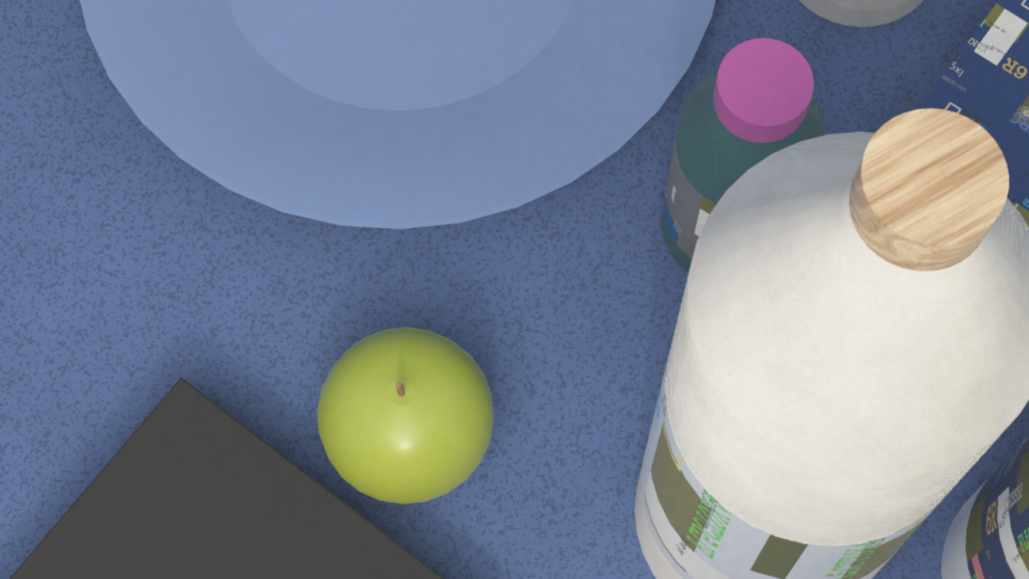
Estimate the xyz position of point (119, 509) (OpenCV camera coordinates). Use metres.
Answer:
(-0.134, 0.074, 0.670)

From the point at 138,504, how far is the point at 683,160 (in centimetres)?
21.7

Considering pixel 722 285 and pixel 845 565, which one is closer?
pixel 722 285

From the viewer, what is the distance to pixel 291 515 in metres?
0.669

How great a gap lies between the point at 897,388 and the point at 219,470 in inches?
11.80

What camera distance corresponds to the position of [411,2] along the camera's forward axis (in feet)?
2.486

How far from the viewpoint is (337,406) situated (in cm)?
66.0

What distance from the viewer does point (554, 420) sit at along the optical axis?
708mm

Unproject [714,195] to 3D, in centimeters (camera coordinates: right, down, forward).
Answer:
(6.6, -3.1, 65.1)

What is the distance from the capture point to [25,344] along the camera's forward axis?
71.8 centimetres

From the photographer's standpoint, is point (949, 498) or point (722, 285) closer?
point (722, 285)

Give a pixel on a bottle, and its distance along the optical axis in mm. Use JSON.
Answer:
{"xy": [838, 355], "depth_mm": 440}

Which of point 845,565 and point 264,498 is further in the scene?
point 264,498

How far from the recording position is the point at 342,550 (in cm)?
66.5

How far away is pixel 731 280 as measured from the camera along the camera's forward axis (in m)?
0.462

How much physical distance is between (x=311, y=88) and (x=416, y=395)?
15.1 centimetres

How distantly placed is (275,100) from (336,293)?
0.078m

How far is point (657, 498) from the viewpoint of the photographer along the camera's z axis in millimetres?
614
